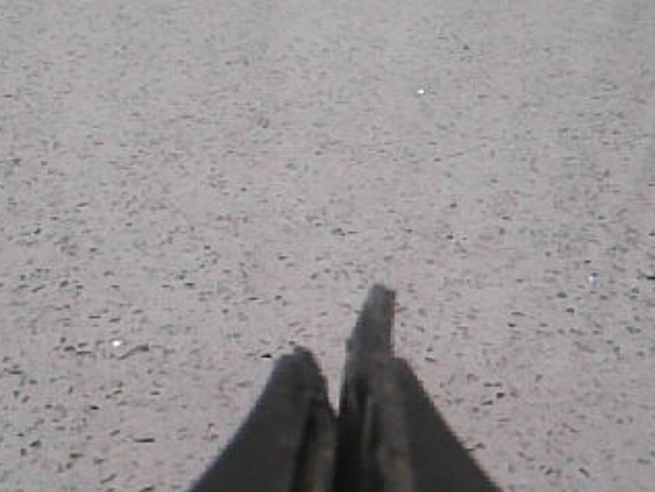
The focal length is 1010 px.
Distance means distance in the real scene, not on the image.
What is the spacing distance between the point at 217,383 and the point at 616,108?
0.752ft

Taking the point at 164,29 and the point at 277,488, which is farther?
the point at 164,29

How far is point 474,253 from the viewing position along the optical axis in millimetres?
296

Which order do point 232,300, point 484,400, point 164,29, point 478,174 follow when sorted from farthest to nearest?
point 164,29 > point 478,174 > point 232,300 > point 484,400

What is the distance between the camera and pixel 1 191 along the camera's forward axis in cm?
31.8

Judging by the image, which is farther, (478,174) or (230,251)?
(478,174)

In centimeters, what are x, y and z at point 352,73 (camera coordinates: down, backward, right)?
(-7.2, -42.1, 1.0)

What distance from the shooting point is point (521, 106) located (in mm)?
397

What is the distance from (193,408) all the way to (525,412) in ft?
0.249

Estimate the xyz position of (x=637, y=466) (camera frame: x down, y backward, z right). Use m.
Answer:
(0.047, -0.220, 0.067)

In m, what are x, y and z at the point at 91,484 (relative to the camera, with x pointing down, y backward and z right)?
(0.048, -0.210, -0.048)

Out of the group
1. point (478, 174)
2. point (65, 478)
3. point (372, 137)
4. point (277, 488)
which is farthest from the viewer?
point (372, 137)

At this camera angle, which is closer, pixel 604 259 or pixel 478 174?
pixel 604 259

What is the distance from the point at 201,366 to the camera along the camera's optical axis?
0.804 feet

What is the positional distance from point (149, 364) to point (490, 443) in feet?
0.269

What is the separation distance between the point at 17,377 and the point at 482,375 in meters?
0.109

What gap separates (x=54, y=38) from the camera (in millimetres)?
441

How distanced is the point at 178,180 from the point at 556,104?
15.9cm

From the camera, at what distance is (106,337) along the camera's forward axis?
254mm

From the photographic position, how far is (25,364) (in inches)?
9.59

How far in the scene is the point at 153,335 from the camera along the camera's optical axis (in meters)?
0.255

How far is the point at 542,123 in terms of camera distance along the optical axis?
38.3 cm

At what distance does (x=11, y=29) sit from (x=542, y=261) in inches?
10.79
